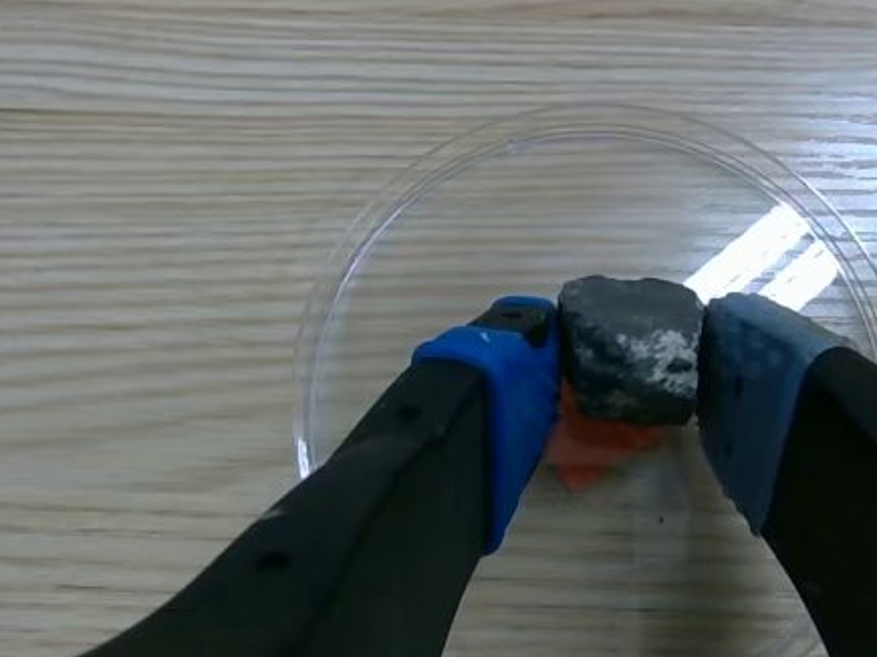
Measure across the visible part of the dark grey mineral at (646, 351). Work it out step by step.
True size ≈ 2.2 cm
Opposite edges: (561, 348), (696, 353)
Apparent size = √((696 - 561)² + (353 - 348)²) = 135 px
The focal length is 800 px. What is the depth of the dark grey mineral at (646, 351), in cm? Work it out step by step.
Depth = focal length · true size / apparent size = 800 · 2.2 / 135 = 13.0 cm
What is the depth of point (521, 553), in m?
0.12
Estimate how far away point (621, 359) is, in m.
0.12
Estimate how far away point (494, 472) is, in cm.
11.7
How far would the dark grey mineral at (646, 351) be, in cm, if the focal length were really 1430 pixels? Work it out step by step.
Depth = focal length · true size / apparent size = 1430 · 2.2 / 135 = 23.3 cm
